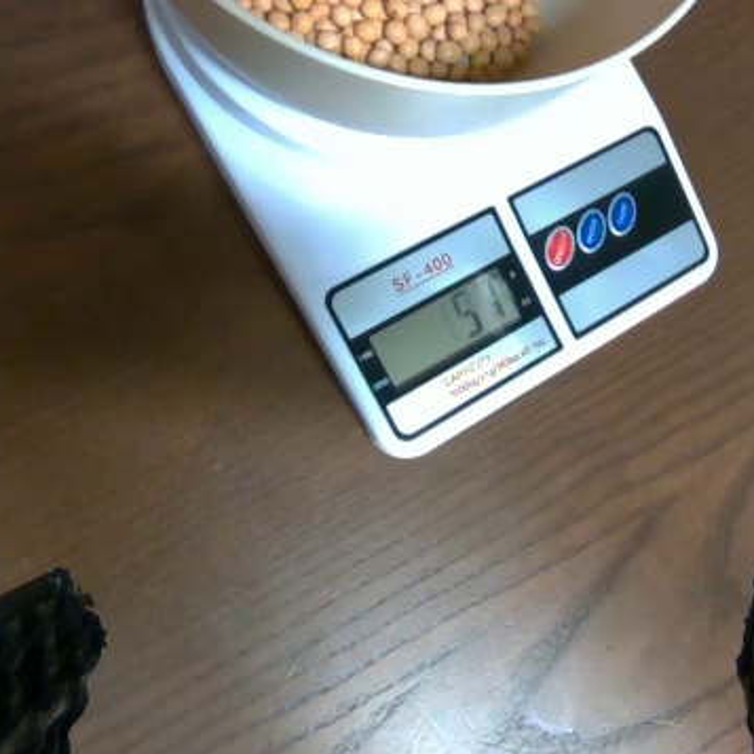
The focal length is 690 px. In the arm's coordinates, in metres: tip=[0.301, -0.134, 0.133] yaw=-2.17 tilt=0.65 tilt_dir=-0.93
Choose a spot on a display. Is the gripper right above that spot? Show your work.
Display: pixel (469, 315)
Where the gripper would land: (323, 542)
Error right in the image ≈ 0.045 m
Error up in the image ≈ 0.076 m
Image right, in the arm's axes = (cos(yaw), sin(yaw)) = (cos(-2.17), sin(-2.17)) = (-0.564, -0.826)
Image up, in the arm's axes = (-sin(yaw), cos(yaw)) = (0.826, -0.564)
Move = error right × image right + error up × image up = 0.045 × (-0.564, -0.826) + 0.076 × (0.826, -0.564) = (0.037, -0.080) m
Goal = tip + move = (0.301, -0.134) + (0.037, -0.080) = (0.338, -0.214) m
Distance to move = √(0.037² + (-0.080)²) = 0.088 m
Lined up (within 0.02 m)? 0.088 ≥ 0.02, so no
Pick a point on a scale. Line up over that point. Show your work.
Scale: pixel (478, 250)
Where the gripper would land: (323, 542)
Error right in the image ≈ 0.047 m
Error up in the image ≈ 0.098 m
Image right, in the arm's axes = (cos(yaw), sin(yaw)) = (cos(-2.17), sin(-2.17)) = (-0.564, -0.826)
Image up, in the arm's axes = (-sin(yaw), cos(yaw)) = (0.826, -0.564)
Move = error right × image right + error up × image up = 0.047 × (-0.564, -0.826) + 0.098 × (0.826, -0.564) = (0.054, -0.094) m
Goal = tip + move = (0.301, -0.134) + (0.054, -0.094) = (0.355, -0.228) m
Distance to move = √(0.054² + (-0.094)²) = 0.108 m
Lined up before the move (within 0.02 m)? 0.108 ≥ 0.02, so no
